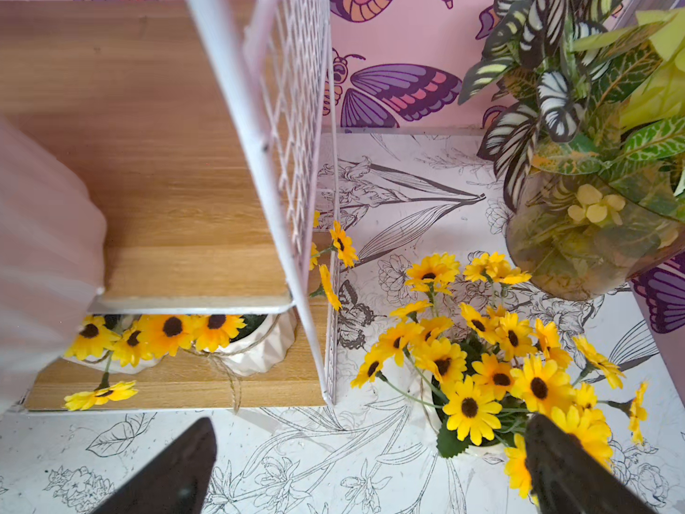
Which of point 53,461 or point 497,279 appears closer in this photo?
point 497,279

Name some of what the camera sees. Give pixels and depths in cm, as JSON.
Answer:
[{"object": "foliage pot", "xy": [576, 243], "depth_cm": 30.6}]

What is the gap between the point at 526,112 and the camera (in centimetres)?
25.9

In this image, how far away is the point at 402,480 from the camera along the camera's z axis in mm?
290

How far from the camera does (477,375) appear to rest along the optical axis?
20.9cm

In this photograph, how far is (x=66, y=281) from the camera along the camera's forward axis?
0.106m

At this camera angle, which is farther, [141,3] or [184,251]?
[141,3]

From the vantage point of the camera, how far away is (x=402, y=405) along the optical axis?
0.320 m

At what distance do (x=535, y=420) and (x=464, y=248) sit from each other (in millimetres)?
341

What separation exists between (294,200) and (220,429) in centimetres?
29.7

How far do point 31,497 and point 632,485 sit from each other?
0.547 m

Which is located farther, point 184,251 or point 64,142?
point 64,142

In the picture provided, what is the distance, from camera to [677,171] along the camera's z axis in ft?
0.664

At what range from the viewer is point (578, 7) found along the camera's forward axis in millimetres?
244

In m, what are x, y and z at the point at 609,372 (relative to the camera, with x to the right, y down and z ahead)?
(0.172, 0.070, 0.188)

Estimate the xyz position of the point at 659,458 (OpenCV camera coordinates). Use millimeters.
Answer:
(314, 186, 284)

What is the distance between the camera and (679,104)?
245 mm

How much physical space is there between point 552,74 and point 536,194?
15.2 centimetres
